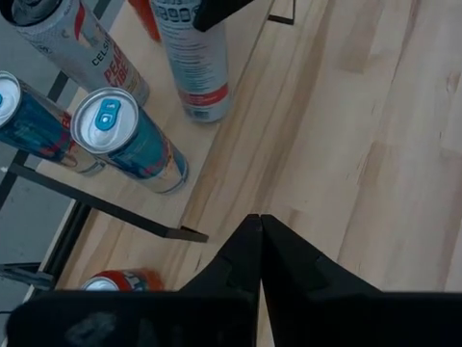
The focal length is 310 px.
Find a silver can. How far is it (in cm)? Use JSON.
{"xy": [55, 23], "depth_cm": 23.4}
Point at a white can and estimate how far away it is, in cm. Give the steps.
Location: (196, 49)
Edges: (170, 64), (226, 47)
Apparent size = √((226 − 170)² + (64 − 47)²) = 59 px
Physical size ≈ 5.0 cm
Depth = focal length × physical size / apparent size = 310 × 5.0 / 59 = 26.3 cm
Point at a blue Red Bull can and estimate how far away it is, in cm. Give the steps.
Location: (115, 130)
Edges: (110, 164), (153, 122)
Apparent size = √((153 − 110)² + (164 − 122)²) = 60 px
Physical size ≈ 4.4 cm
Depth = focal length × physical size / apparent size = 310 × 4.4 / 60 = 22.7 cm
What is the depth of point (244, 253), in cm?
7.4
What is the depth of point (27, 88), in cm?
24.9
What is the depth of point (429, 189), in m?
0.440
